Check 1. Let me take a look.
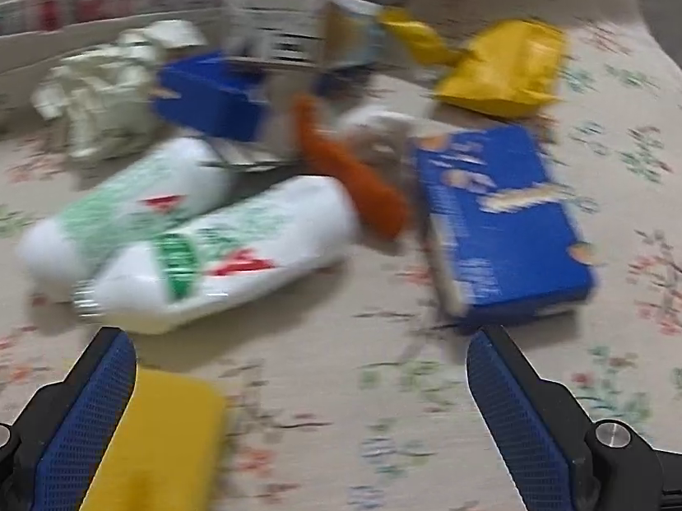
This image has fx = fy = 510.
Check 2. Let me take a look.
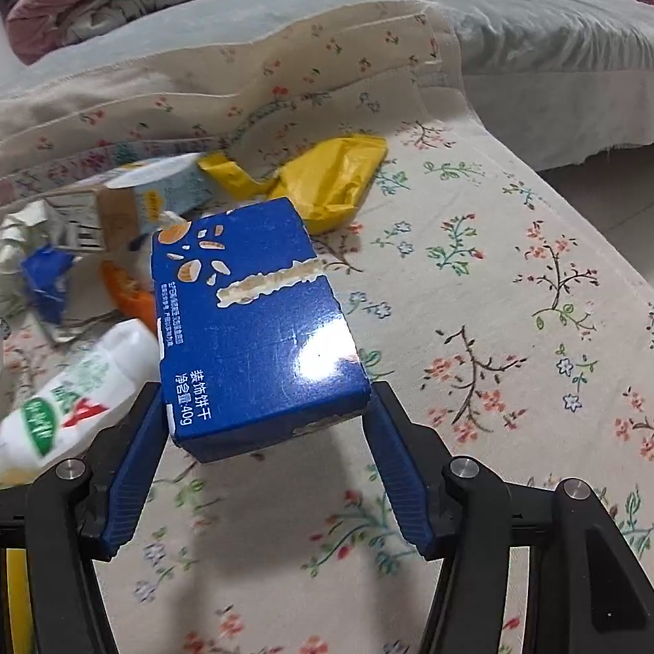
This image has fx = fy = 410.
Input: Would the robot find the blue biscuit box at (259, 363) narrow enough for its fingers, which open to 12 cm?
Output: yes
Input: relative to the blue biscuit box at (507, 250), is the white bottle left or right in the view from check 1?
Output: left
